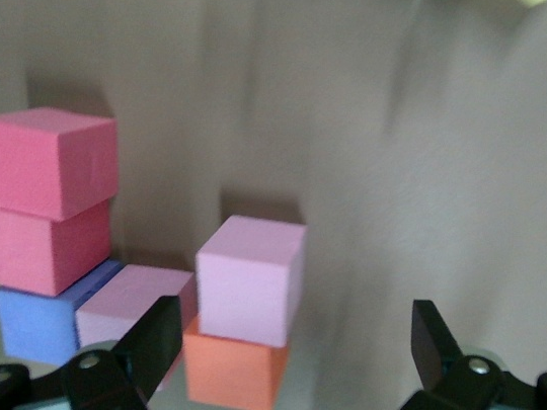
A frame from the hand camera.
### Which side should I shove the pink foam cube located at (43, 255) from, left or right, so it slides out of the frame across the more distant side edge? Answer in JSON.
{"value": "left"}

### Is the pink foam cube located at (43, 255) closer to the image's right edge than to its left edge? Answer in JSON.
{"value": "no"}

